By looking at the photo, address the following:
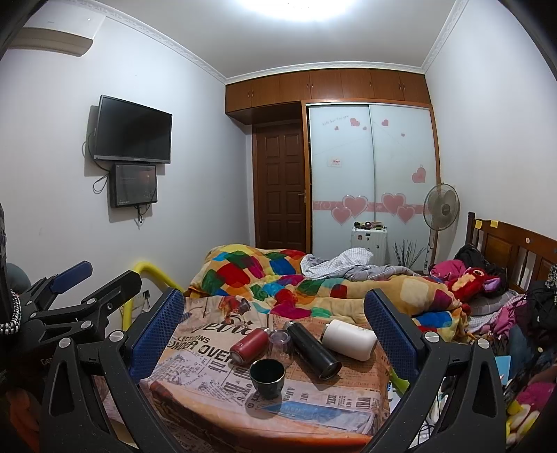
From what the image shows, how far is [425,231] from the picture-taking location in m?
1.911

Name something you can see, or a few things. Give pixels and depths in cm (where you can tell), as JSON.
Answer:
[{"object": "red flask", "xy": [249, 345], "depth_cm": 47.9}, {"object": "white bottle", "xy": [350, 339], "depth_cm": 44.5}, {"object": "clear glass", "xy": [280, 343]}, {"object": "black flask", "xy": [313, 348], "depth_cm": 44.4}]

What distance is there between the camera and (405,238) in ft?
6.599

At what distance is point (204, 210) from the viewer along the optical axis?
218.5 cm

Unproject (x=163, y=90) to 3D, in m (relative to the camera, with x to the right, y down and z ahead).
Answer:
(-0.938, -1.212, 1.407)

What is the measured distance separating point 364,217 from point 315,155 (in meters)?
0.856

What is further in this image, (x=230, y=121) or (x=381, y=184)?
(x=230, y=121)

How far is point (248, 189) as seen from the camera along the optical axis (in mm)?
3166

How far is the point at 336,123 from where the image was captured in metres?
2.084

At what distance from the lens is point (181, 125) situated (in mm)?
1714

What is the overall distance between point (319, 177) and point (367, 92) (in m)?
1.165

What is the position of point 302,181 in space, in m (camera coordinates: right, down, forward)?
(0.419, -0.677, 2.890)

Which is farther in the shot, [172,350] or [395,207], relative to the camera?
[395,207]

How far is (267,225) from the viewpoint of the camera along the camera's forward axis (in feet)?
10.448

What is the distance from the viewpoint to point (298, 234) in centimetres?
303.3

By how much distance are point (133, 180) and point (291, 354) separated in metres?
1.394

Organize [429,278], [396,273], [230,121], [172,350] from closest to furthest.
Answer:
[172,350], [429,278], [396,273], [230,121]

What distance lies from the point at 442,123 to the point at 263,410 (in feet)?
8.528
